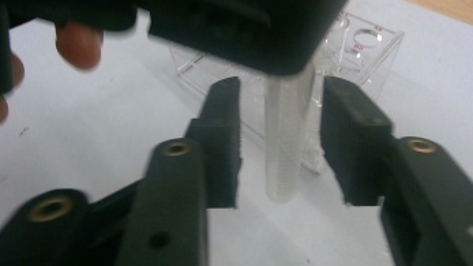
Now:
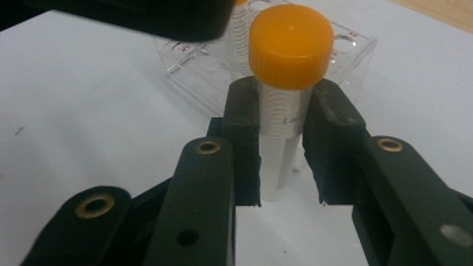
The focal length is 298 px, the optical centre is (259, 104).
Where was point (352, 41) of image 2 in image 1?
[377, 36]
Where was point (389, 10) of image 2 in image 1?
[405, 9]
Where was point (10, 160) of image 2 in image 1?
[13, 161]
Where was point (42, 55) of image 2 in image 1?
[49, 54]
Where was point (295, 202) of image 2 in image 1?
[316, 207]
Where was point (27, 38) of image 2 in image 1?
[34, 37]
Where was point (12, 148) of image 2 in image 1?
[16, 148]
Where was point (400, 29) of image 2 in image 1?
[417, 28]
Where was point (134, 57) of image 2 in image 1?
[143, 57]
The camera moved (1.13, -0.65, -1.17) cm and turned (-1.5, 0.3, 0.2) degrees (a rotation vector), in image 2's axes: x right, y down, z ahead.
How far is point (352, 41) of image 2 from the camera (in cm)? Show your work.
Match in image 1: (377, 36)
Lens distortion: small
Corrected for the turn = (377, 36) rotated by (1.5, -0.3, -0.2) degrees = (376, 27)
Parallax in x = 376 - 352 = 24 px
Pixels from centre = 376 - 259 = 117 px
Depth = (focal length × move right - pixels from centre × move ahead) / parallax = (298 × 1.13 - 117 × (-1.17)) / 24 = (336.74 - (-136.89)) / 24 = 473.63 / 24 = 19.7 cm
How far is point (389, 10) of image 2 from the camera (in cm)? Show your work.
Match in image 1: (405, 9)
Lens distortion: small
Corrected for the turn = (405, 9) rotated by (1.5, -0.3, -0.2) degrees = (404, 0)
Parallax in x = 404 - 389 = 15 px
Pixels from centre = 404 - 259 = 145 px
Depth = (focal length × move right - pixels from centre × move ahead) / parallax = (298 × 1.13 - 145 × (-1.17)) / 15 = (336.74 - (-169.65)) / 15 = 506.39 / 15 = 33.8 cm
